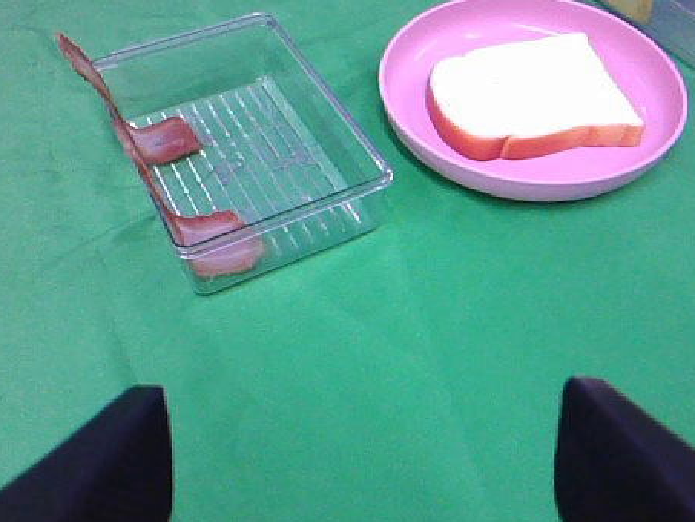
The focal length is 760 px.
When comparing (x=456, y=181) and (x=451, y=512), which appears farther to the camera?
(x=456, y=181)

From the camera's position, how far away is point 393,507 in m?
0.367

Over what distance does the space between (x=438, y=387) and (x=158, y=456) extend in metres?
0.305

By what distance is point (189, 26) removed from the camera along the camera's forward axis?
61.4 cm

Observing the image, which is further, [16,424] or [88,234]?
[88,234]

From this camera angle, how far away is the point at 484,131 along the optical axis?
498 mm

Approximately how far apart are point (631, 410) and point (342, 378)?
12.22 inches

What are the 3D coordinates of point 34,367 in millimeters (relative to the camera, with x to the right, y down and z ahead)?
(-168, 57, 415)

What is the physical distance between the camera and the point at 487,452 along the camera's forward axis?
383 millimetres

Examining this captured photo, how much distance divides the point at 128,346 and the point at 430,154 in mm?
219

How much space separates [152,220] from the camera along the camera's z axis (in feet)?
1.582

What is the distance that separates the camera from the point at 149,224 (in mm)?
479

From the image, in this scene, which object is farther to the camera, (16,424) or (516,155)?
(516,155)

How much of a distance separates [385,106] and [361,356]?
0.182m

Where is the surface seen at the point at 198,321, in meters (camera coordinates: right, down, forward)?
(-0.085, 0.034, 0.433)

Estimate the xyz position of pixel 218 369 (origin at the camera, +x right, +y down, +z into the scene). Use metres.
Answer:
(-0.070, 0.058, 0.413)

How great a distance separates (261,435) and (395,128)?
8.87 inches

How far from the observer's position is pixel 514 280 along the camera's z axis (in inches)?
17.74

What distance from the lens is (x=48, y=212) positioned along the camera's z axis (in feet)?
1.596

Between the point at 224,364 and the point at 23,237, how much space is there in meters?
0.162

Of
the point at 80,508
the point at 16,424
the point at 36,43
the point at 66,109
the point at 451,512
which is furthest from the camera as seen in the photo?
the point at 36,43

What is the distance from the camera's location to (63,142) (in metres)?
0.528

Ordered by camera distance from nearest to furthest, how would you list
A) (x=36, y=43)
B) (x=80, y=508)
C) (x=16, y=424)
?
(x=80, y=508) → (x=16, y=424) → (x=36, y=43)
